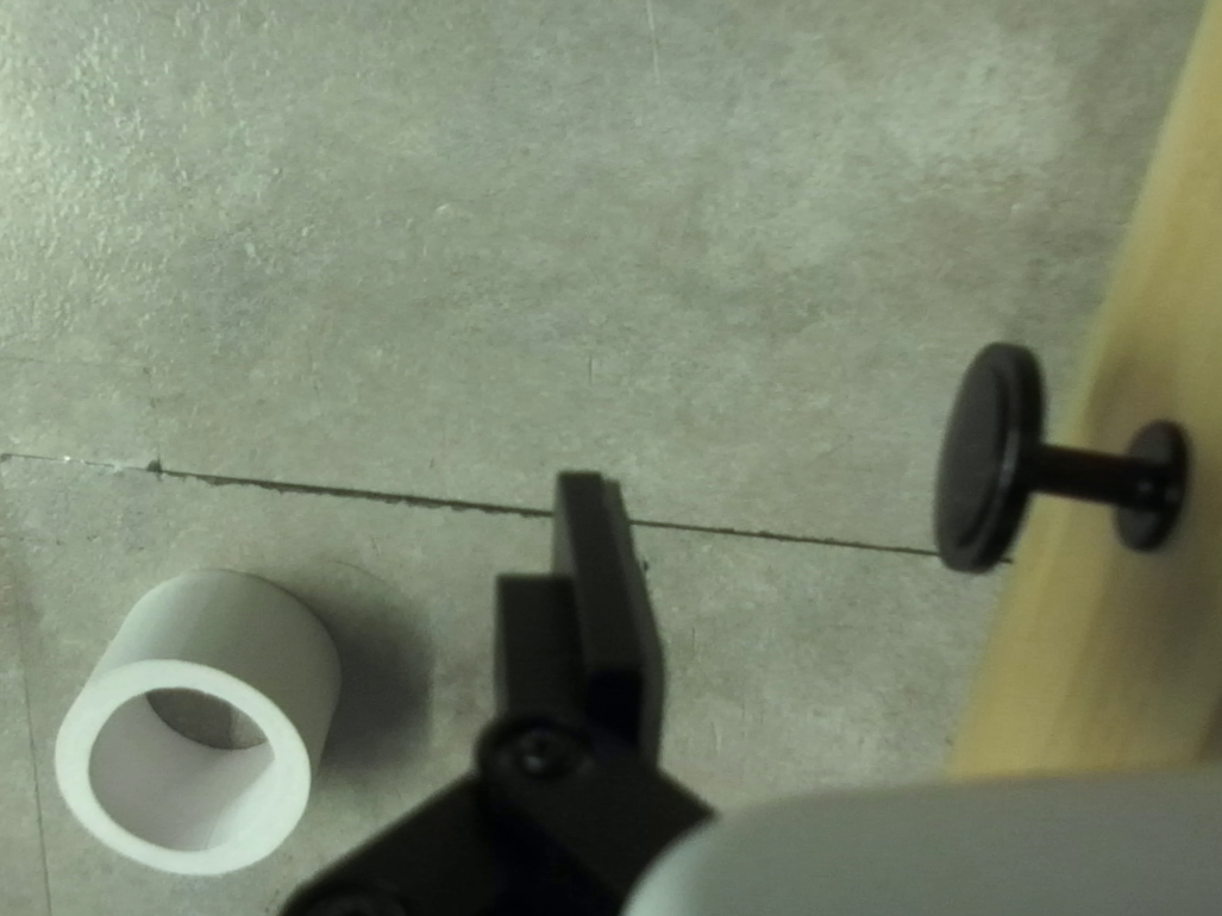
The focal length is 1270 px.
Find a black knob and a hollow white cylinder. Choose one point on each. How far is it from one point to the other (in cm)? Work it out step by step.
Black knob: at (996, 462), depth: about 15.9 cm
Hollow white cylinder: at (195, 805), depth: about 33.2 cm
Offset in the image plane: about 16.1 cm
Depth offset = 33.2 - 15.9 = 17.3 cm
Total distance = sqrt(offset in the image plane^2 + depth offset^2) = sqrt(16.1^2 + 17.3^2) = 23.6 cm
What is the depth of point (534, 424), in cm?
29.8
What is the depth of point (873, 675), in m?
0.318
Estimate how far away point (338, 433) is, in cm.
30.5
